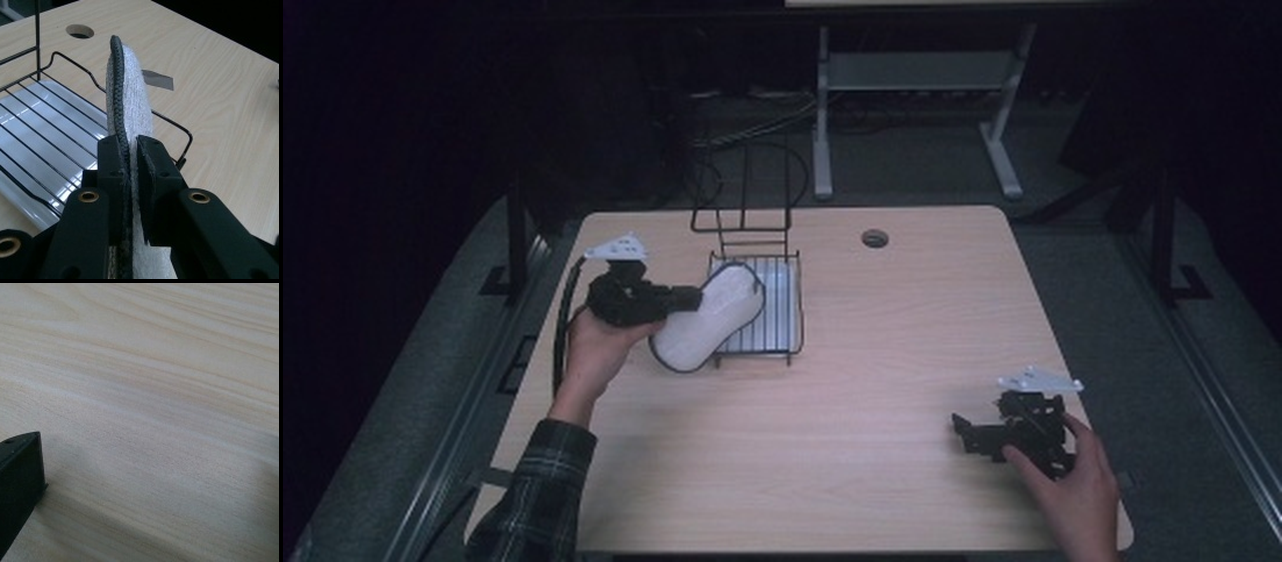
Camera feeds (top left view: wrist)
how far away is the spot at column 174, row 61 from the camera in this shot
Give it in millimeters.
449 mm
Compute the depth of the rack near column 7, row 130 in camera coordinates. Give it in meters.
0.239 m
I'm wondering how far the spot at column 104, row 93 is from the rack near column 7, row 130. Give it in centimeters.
14.3 cm
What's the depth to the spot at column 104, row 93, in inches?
13.5 in
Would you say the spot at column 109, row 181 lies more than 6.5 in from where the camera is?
no
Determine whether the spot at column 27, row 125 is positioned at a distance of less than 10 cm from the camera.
no
